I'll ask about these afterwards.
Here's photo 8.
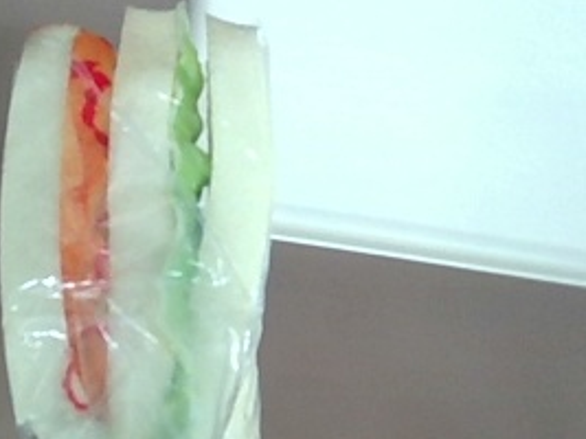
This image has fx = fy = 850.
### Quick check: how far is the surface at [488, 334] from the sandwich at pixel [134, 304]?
A straight line from the surface at [488, 334] to the sandwich at pixel [134, 304] would be 443 millimetres long.

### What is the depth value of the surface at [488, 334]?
The range from the camera to the surface at [488, 334] is 541 millimetres.

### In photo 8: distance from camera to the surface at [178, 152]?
The surface at [178, 152] has a depth from the camera of 137 millimetres.

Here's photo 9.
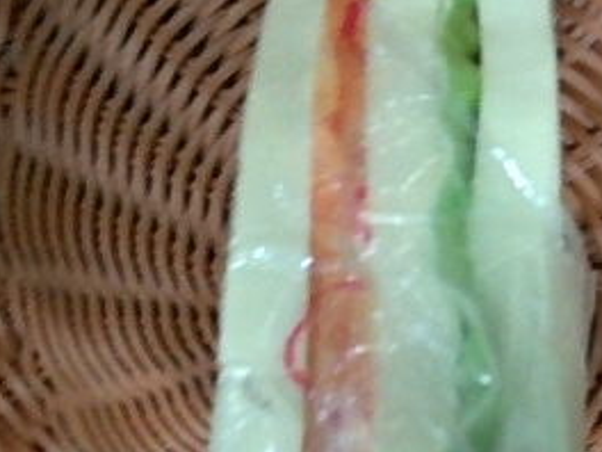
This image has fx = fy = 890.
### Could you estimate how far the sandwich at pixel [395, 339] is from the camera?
The distance from the camera to the sandwich at pixel [395, 339] is 119 millimetres.

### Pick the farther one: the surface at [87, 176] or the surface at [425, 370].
Comparing how far the surface at [87, 176] and the surface at [425, 370] are from the camera, the farther is the surface at [87, 176].

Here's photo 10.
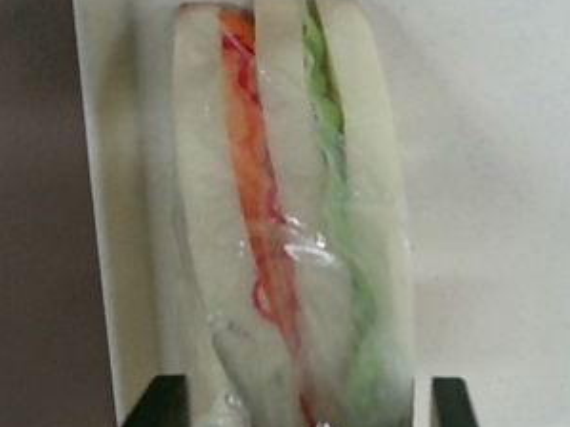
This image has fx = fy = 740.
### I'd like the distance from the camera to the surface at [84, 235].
The distance between the lens and the surface at [84, 235] is 225 millimetres.

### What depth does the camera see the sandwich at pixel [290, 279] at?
Seen from the camera, the sandwich at pixel [290, 279] lies at a depth of 148 millimetres.

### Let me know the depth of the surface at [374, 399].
The distance from the camera to the surface at [374, 399] is 141 millimetres.

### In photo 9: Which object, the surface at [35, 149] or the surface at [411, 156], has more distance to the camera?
Measured from the camera, the farther of the surface at [35, 149] and the surface at [411, 156] is the surface at [35, 149].

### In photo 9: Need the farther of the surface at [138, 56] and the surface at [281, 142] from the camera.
Between the surface at [138, 56] and the surface at [281, 142], the object deeper in the scene is the surface at [138, 56].

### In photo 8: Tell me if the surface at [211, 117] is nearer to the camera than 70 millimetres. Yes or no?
No.

